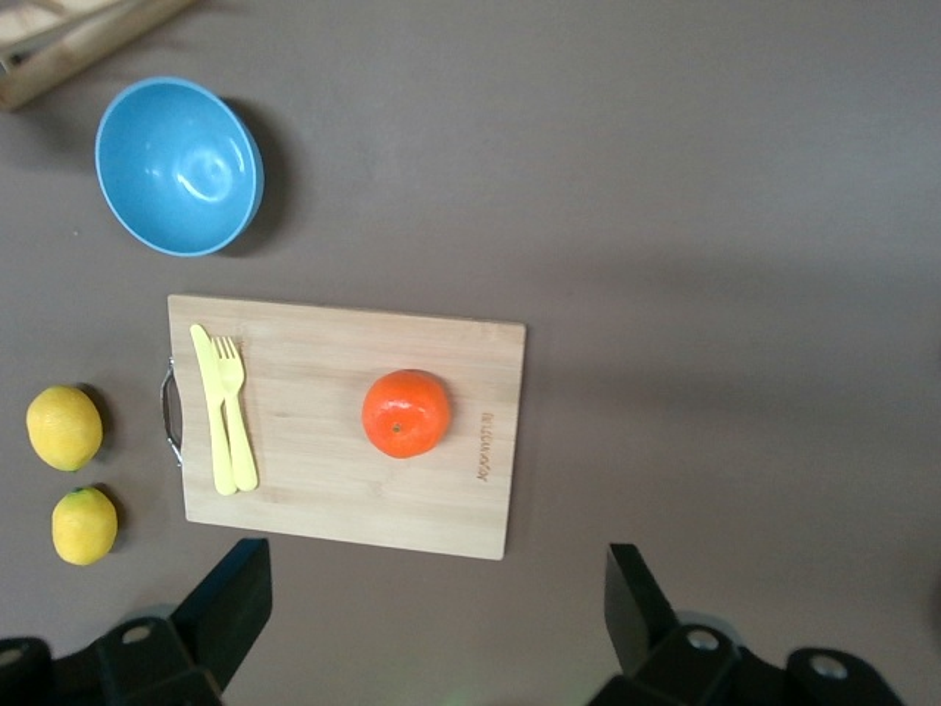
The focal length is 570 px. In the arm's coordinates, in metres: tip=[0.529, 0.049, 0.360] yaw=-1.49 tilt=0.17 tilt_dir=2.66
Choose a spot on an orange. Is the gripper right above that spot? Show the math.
Orange: at (406, 408)
Spot straight below the gripper: (500, 336)
Gap right in the picture: about -0.076 m
Gap up in the picture: about -0.050 m
Picture right, in the arm's axes = (cos(yaw), sin(yaw)) = (cos(-1.49), sin(-1.49)) = (0.081, -0.997)
Picture up, in the arm's axes = (-sin(yaw), cos(yaw)) = (0.997, 0.081)
Move = gap right * picture right + gap up * picture up = -0.076 * (0.081, -0.997) + (-0.050) * (0.997, 0.081) = (-0.056, 0.072) m
New position = tip + move = (0.529, 0.049) + (-0.056, 0.072) = (0.473, 0.121) m
Distance to move = sqrt((-0.056)^2 + 0.072^2) = 0.091 m
Lined up (within 0.02 m)? 0.091 >= 0.02, so no
